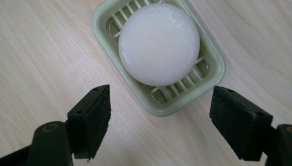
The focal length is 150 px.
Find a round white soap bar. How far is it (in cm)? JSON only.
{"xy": [158, 43], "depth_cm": 11.4}
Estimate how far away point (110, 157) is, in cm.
18.3
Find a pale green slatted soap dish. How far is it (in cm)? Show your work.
Pixel: (214, 57)
Edges: (118, 70), (200, 18)
Size in pixels = sqrt((200 - 118)**2 + (70 - 18)**2) = 97 px
Real size ~ 8.6 cm
Depth = focal length * real size / size in pixels = 150 * 8.6 / 97 = 13.3 cm
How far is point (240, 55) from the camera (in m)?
0.157
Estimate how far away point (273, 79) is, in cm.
15.6
